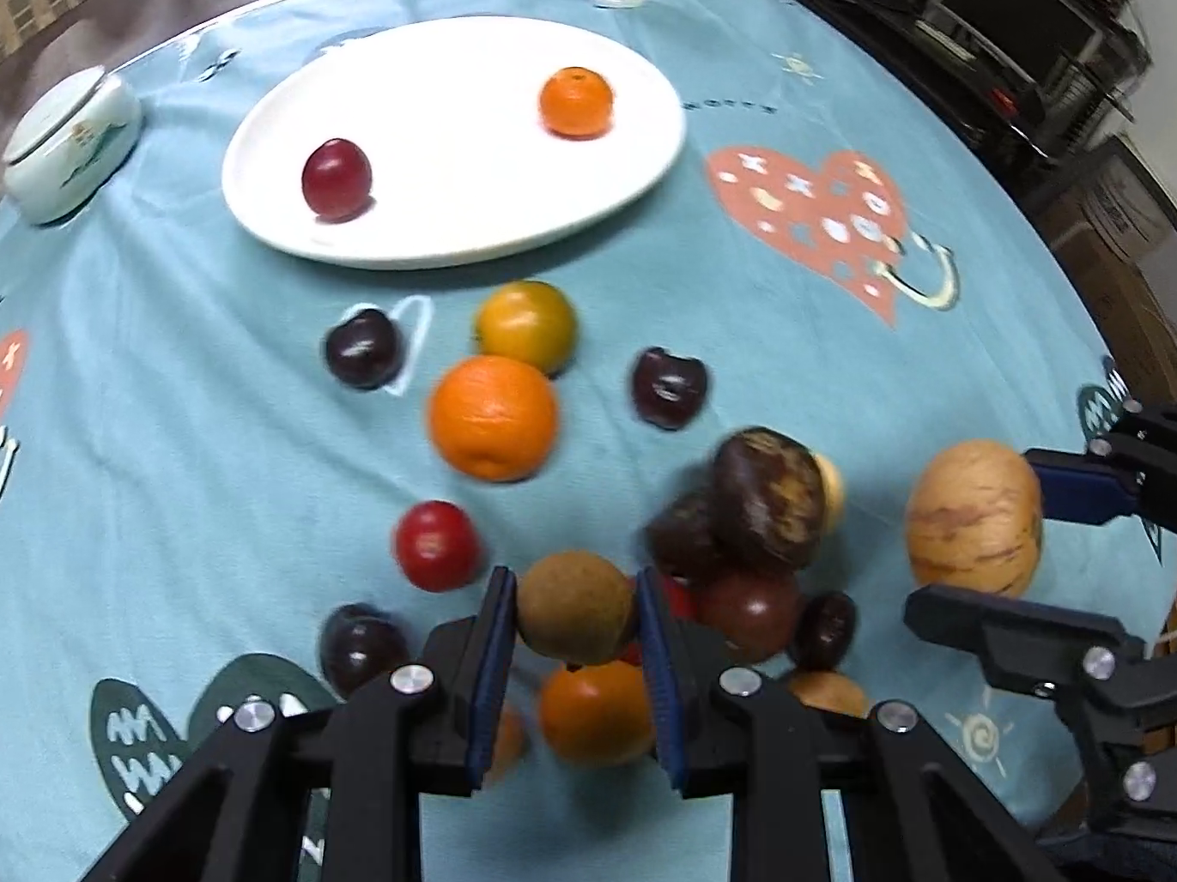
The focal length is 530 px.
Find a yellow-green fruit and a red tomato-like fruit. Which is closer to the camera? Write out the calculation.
Yellow-green fruit: at (527, 325), depth ≈ 18.7 cm
Red tomato-like fruit: at (437, 546), depth ≈ 16.0 cm
Depths: 16.0 < 18.7
Closer to the camera: red tomato-like fruit
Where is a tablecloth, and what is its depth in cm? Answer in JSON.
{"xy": [188, 435], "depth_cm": 18.7}
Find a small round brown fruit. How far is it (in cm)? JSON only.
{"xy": [574, 608], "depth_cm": 10.7}
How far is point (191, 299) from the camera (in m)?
0.207
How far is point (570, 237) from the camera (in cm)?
23.6
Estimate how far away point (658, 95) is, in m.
0.253
